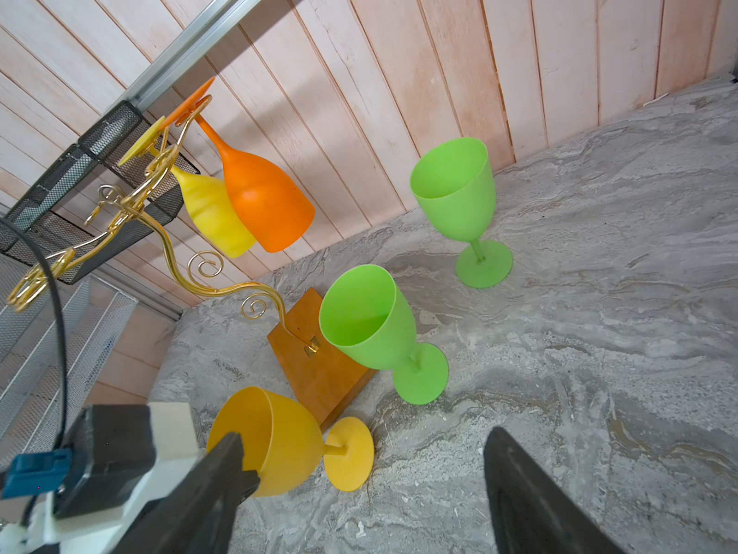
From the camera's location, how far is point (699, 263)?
318mm

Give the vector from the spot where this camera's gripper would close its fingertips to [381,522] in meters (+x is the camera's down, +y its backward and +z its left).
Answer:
(0.198, -0.242, -0.016)

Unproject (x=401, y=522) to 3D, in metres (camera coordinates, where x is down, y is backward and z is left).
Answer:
(0.241, -0.330, -0.033)

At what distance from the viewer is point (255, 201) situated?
0.338m

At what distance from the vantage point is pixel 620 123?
1.474 feet

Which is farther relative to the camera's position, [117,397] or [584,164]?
[117,397]

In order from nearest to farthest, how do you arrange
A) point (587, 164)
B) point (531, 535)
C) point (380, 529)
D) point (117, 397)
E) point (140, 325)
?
point (531, 535) < point (380, 529) < point (587, 164) < point (117, 397) < point (140, 325)

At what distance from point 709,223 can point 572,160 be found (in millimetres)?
173

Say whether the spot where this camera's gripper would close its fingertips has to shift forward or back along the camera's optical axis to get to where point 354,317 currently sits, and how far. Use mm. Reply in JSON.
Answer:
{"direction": "forward", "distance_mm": 240}

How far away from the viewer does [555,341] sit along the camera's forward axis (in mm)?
346

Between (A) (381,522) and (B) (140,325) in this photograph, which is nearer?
(A) (381,522)

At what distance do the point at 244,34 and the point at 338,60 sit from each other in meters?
0.130

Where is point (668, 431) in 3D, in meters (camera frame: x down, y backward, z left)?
(0.120, -0.269, -0.250)

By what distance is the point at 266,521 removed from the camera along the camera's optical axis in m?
0.406

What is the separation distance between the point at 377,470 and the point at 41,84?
704 mm

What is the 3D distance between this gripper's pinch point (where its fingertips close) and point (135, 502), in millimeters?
157

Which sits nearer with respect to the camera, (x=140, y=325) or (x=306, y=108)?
(x=306, y=108)

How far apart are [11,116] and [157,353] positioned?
0.535m

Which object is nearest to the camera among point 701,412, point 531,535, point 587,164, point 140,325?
point 531,535

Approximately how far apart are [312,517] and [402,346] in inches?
9.78

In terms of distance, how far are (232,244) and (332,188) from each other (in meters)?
0.238

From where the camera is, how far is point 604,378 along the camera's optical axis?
1.010 ft

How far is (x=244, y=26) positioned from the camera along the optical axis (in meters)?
0.408

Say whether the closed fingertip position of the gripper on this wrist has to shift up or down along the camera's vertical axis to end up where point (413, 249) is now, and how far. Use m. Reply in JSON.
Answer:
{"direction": "up", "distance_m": 0.094}

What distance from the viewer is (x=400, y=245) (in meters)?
0.547

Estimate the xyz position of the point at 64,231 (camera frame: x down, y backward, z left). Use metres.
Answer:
(-0.083, -0.582, 0.594)

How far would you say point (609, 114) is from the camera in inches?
17.91
